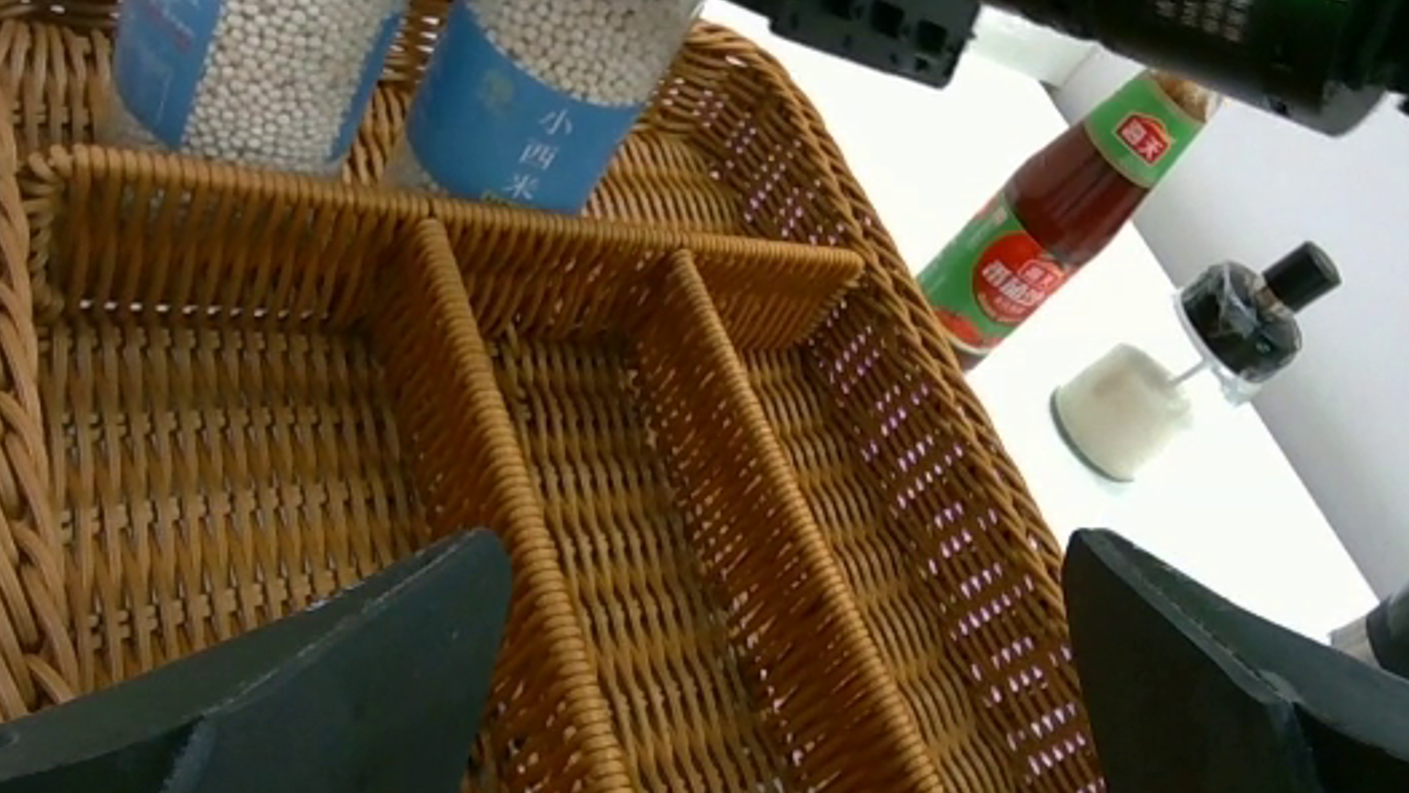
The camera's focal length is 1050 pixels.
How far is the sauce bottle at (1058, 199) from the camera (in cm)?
45.0
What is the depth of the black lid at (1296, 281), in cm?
44.3
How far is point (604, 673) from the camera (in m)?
0.292
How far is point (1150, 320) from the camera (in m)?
0.513
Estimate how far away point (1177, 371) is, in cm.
49.0
